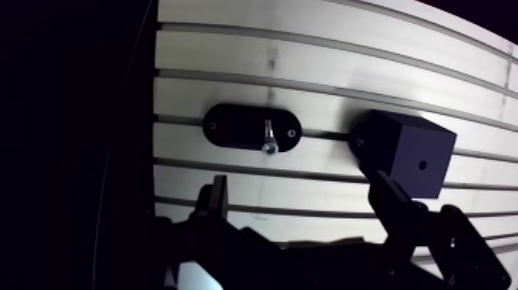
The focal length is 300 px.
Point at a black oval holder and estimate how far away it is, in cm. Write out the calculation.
Pixel: (231, 126)
Opposite edges: (202, 121), (302, 135)
Size in pixels = √((302 - 202)² + (135 - 121)²) = 101 px
Real size ≈ 10.6 cm
Depth = focal length × real size / size in pixels = 300 × 10.6 / 101 = 31.5 cm
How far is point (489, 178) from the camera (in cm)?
34.3
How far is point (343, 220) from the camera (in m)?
0.356
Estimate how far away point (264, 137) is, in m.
0.302
